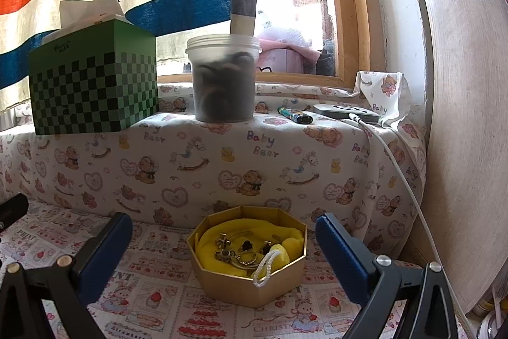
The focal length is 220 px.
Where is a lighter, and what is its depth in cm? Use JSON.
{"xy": [297, 116], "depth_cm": 24.9}
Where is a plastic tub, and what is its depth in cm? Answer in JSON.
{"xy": [223, 60], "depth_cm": 23.1}
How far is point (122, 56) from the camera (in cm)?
21.2
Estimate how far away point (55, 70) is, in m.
0.203
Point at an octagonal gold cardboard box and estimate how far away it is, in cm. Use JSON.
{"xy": [229, 288], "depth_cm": 15.9}
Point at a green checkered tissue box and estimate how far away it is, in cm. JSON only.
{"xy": [93, 79], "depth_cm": 20.7}
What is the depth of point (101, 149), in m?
0.260
